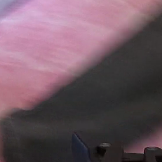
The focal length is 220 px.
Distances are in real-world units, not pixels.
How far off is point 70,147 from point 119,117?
67 mm

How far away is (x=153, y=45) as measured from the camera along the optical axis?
12.21 inches

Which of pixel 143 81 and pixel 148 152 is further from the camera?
pixel 143 81

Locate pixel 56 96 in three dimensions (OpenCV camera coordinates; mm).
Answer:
(-35, 22, 307)

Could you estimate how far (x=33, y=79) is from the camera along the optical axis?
1.152 feet

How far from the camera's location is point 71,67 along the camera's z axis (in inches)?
13.34

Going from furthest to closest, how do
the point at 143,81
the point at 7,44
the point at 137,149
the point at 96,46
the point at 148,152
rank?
the point at 7,44, the point at 96,46, the point at 143,81, the point at 137,149, the point at 148,152

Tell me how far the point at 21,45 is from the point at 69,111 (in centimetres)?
22.5

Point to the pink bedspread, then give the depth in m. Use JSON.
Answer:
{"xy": [39, 36], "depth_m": 0.438}

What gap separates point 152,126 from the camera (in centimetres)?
22.9

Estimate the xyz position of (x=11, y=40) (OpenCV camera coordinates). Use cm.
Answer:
(-15.5, -9.3, 46.7)

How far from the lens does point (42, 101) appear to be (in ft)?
1.02

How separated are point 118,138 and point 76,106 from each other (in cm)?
7.6

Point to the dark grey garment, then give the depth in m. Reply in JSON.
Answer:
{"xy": [141, 77], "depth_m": 0.279}

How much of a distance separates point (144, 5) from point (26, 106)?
282 millimetres

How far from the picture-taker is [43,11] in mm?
507

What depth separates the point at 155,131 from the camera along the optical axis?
0.22 meters

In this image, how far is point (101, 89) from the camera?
0.945 ft

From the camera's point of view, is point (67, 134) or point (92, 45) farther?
point (92, 45)
